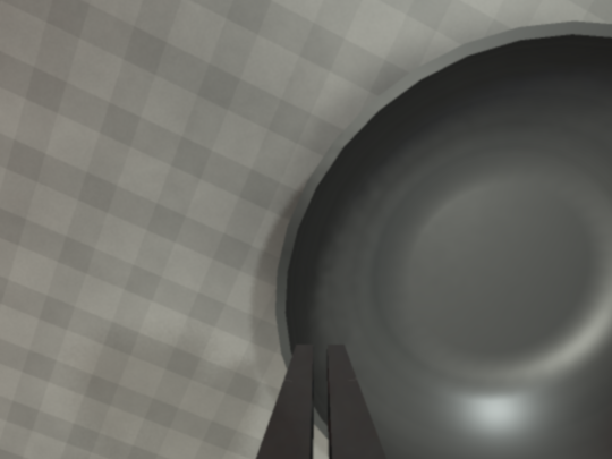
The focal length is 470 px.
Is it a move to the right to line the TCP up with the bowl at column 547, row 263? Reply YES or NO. YES
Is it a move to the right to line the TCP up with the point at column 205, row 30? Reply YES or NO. NO
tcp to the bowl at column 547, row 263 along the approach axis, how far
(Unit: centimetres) 7cm
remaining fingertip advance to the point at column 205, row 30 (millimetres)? 79mm
